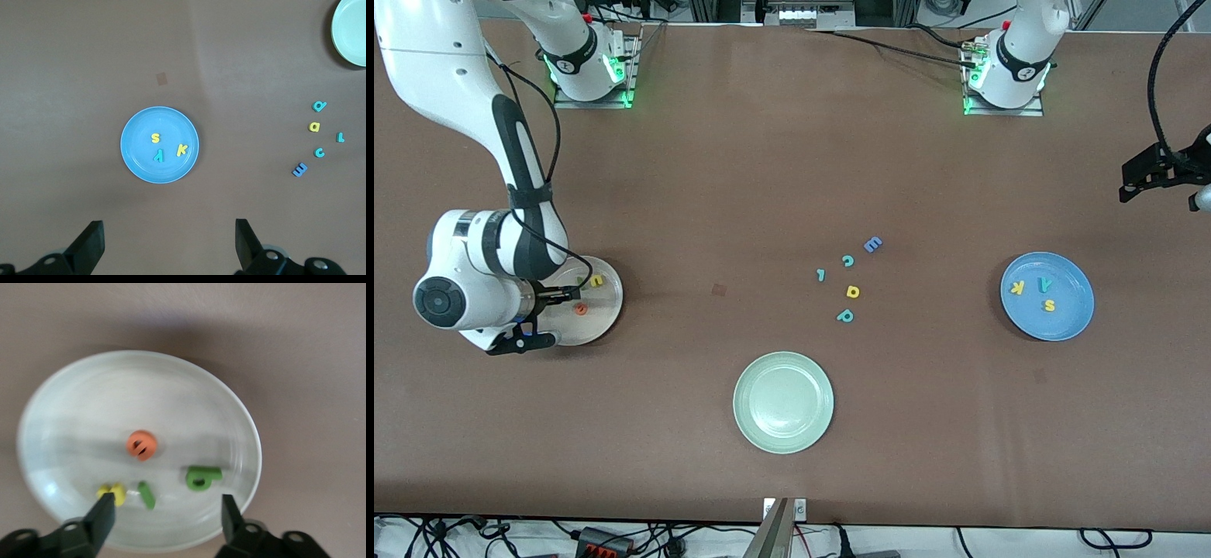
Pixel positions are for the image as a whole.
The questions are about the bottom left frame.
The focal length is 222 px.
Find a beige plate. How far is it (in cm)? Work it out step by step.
Position in the image: (68, 398)
Edges: (34, 394), (247, 507)
Apparent size = √((247 − 34)² + (507 − 394)²) = 241 px
Physical size ≈ 19.8 cm
Depth = focal length × physical size / apparent size = 222 × 19.8 / 241 = 18.2 cm
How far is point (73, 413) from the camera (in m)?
0.187
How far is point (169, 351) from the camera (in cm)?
17.1
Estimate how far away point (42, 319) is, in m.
0.163
